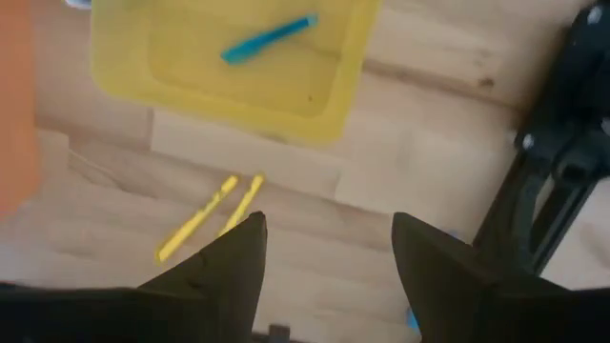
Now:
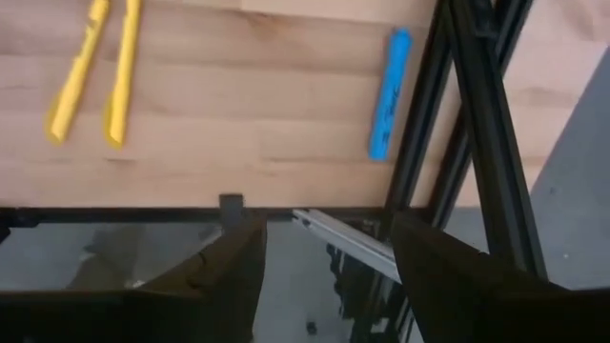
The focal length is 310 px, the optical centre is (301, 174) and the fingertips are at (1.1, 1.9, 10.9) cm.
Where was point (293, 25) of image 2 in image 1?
[372, 216]
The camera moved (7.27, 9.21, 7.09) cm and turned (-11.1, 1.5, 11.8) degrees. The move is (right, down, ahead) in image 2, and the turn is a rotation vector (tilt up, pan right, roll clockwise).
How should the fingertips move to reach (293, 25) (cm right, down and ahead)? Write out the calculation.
In image 1: (372, 216)
Lens distortion: small
Without the rotation = (372, 216) rotated by (11.1, -1.5, -11.8) degrees = (364, 142)
Parallax in y = 142 - 25 = 117 px
Pixels from centre = 142 - 174 = -32 px
Depth = (focal length * move down - pixels from centre * move ahead) / parallax = (310 * 9.21 - (-32) * 7.09) / 117 = (2855.1 - (-226.88)) / 117 = 3081.98 / 117 = 26.3 cm
Right of the camera = (x - centre x) * depth / focal length = (293 - 301) * 26.3 / 310 = -0.7 cm
Down from the camera = (y - centre y) * depth / focal length = (25 - 174) * 26.3 / 310 = -12.6 cm
Offset = (right, down, depth) - fingertips = (-0.7, -12.6, 26.3) - (1.1, 1.9, 10.9) = (-1.8, -14.5, 15.4) cm
Between the fingers? no
